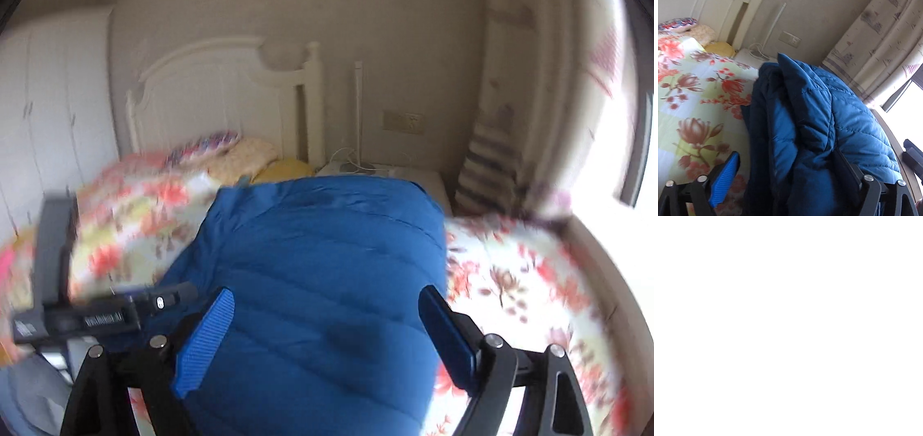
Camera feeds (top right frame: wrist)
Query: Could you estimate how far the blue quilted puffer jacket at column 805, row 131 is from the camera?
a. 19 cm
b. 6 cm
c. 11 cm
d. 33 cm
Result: c
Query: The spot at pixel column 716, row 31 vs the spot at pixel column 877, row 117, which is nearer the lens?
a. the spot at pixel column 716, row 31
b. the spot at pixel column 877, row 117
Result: b
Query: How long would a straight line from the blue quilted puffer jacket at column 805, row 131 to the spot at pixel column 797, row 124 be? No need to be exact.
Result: 1 cm.
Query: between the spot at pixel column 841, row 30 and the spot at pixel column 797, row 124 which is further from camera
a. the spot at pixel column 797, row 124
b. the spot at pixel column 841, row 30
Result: b
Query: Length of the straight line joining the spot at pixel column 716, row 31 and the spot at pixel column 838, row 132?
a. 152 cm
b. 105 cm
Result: b
